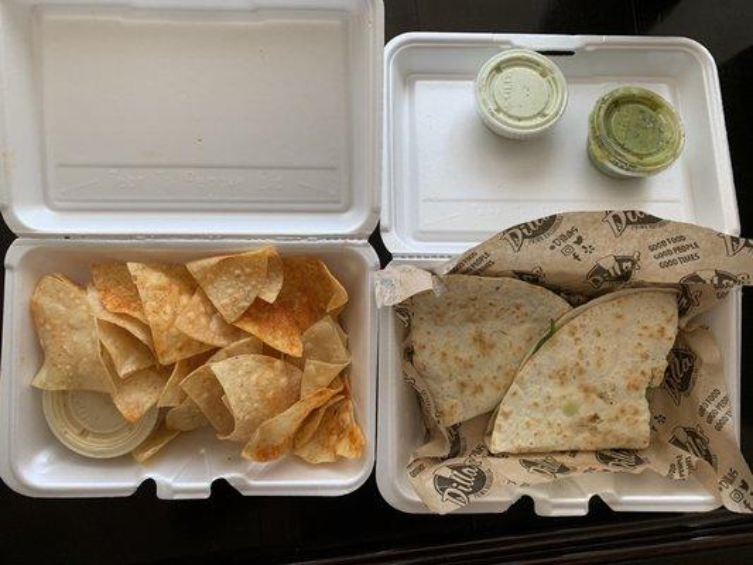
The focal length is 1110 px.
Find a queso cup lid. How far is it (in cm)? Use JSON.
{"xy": [93, 423], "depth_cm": 71.2}
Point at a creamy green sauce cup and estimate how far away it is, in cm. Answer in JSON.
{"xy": [633, 133], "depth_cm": 74.6}
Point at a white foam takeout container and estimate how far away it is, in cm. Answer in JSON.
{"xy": [524, 187], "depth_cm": 75.9}
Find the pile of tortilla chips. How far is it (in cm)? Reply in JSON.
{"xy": [209, 349], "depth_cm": 71.1}
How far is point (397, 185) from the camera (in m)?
0.749
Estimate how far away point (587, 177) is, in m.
0.762
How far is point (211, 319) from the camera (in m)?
0.705
